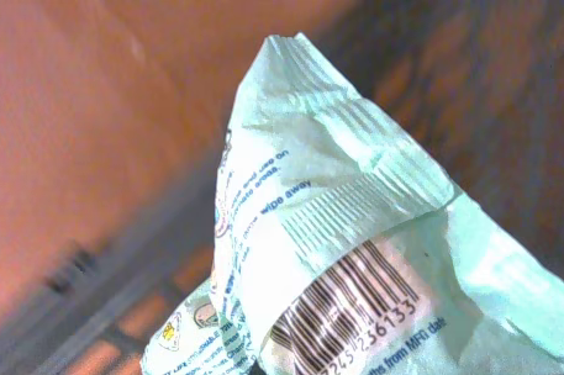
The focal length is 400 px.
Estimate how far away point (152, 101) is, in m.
0.265
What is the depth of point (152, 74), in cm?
25.7
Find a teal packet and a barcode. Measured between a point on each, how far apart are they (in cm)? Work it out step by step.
Teal packet: at (390, 306), depth ≈ 7.2 cm
Barcode: at (359, 290), depth ≈ 7.4 cm
Offset across the image ≈ 0.6 cm
Depth offset = 7.4 − 7.2 = 0.2 cm
Total distance = √(offset across the image² + depth offset²) = √(0.6² + 0.2²) = 0.6 cm
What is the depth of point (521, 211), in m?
0.321
